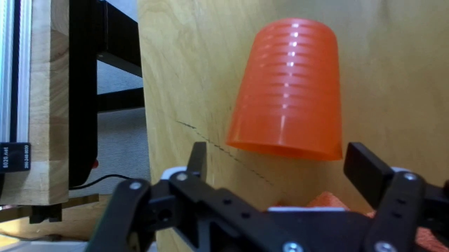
the orange cup aperture needed = 6.2 cm
the orange cup length = 9.8 cm
estimated depth of the orange cup = 14.7 cm
